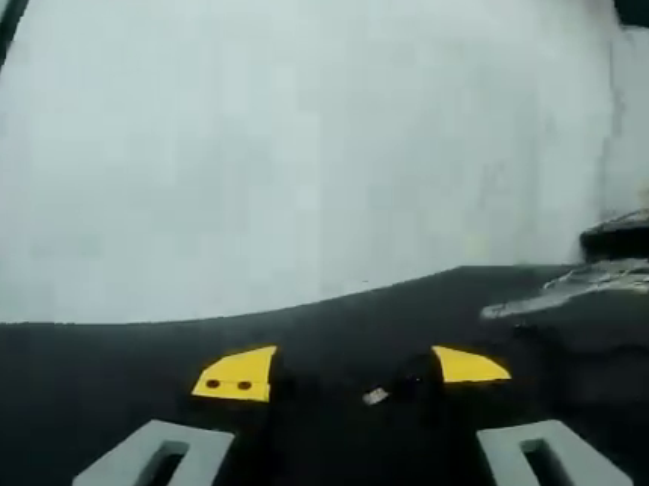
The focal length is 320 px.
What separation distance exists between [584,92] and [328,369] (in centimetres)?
164.9

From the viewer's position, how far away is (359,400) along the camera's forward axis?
8.98 inches

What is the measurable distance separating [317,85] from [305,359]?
1.838ft

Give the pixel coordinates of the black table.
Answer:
[43, 369]

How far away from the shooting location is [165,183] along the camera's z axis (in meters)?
0.54

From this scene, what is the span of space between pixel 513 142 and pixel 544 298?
0.69m

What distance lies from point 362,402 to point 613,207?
1826mm

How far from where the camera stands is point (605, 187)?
1149mm

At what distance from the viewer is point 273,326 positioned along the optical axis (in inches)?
19.48

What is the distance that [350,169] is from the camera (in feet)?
2.20

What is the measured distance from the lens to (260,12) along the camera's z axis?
0.59 m

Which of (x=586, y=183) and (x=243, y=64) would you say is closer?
(x=243, y=64)

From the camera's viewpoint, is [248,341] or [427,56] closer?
[248,341]

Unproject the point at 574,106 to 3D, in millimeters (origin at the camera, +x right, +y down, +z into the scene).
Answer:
(1093, -578, 989)

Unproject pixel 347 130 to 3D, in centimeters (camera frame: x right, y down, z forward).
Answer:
(4.9, -24.4, 66.7)

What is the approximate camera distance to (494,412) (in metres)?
0.06

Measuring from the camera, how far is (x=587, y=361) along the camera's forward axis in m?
0.18

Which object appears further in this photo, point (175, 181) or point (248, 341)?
point (175, 181)
